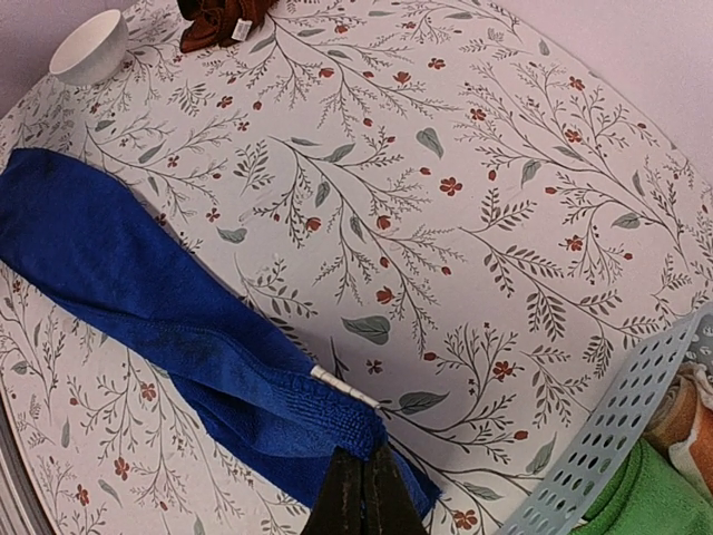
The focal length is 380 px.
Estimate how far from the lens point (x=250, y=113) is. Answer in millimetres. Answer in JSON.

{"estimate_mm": 331}

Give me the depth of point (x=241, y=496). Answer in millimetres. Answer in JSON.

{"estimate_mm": 225}

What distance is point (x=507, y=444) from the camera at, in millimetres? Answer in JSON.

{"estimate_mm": 221}

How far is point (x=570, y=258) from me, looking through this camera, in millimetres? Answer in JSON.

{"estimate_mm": 256}

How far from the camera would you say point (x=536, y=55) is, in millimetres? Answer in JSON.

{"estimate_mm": 325}

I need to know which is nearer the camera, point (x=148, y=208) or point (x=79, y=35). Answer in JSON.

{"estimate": "point (x=148, y=208)"}

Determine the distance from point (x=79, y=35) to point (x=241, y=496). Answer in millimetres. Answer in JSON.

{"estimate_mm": 585}

